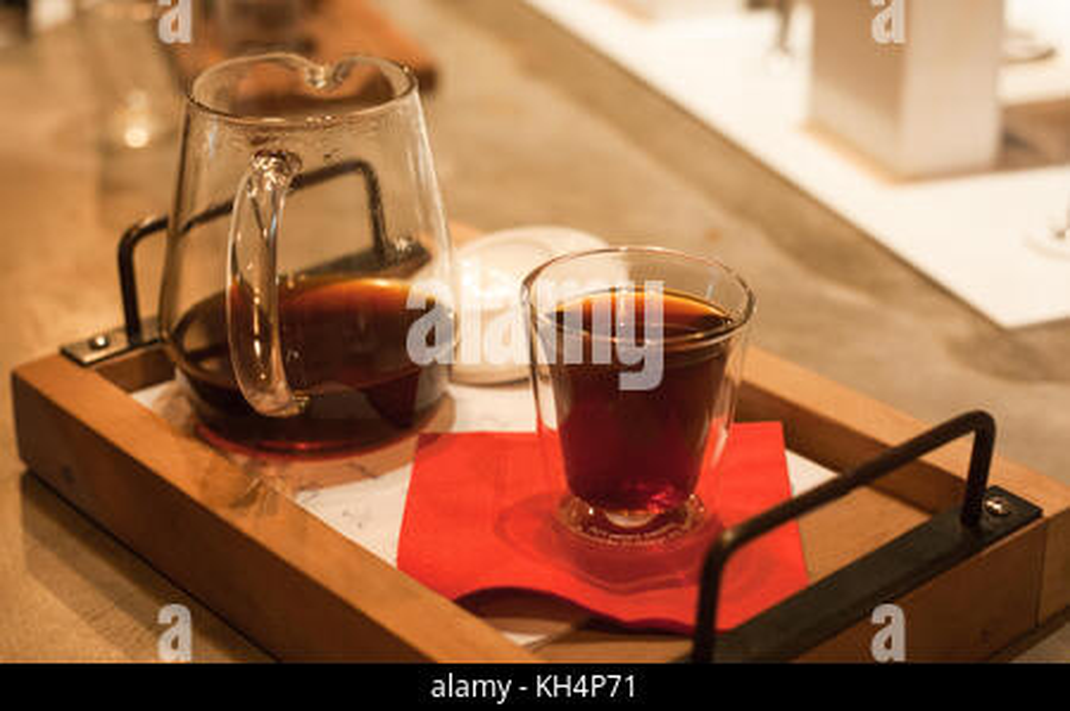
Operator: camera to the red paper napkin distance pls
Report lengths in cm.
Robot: 74.5 centimeters from the camera.
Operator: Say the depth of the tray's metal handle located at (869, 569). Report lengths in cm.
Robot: Depth: 72.5 centimeters.
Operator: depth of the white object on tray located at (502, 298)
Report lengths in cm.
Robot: Roughly 90.7 centimeters from the viewpoint.
